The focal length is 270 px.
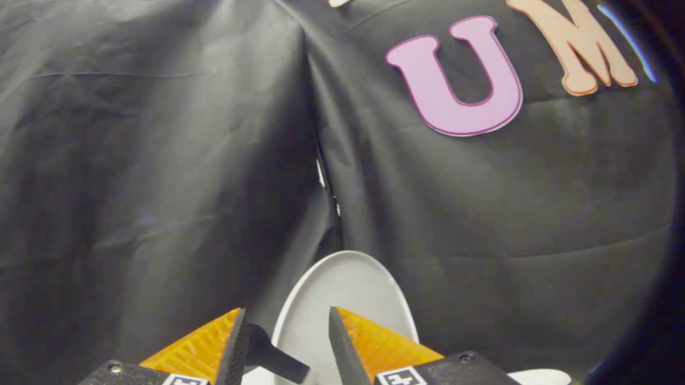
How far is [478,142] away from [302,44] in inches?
25.68

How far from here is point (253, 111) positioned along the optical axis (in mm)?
604

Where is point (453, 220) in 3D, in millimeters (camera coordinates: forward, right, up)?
(588, 266, -76)

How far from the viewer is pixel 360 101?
0.71m

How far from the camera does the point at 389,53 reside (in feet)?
2.10

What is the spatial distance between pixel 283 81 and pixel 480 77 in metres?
0.53

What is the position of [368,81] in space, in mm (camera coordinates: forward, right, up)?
(694, 87, 361)

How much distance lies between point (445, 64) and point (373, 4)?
34.8 centimetres

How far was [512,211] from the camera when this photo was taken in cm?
50.5

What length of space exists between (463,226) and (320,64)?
0.68 meters

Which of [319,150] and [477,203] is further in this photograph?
[319,150]

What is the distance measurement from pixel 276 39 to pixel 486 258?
932 mm

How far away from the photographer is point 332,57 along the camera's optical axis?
74.3cm

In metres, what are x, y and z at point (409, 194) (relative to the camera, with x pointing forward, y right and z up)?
(0.643, 0.167, -0.006)

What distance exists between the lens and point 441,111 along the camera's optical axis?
0.59 metres

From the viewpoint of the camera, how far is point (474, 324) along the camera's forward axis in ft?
1.72

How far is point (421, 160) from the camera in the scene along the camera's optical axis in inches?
24.64

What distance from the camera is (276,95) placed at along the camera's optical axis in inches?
25.78

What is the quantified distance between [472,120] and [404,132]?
0.592 feet
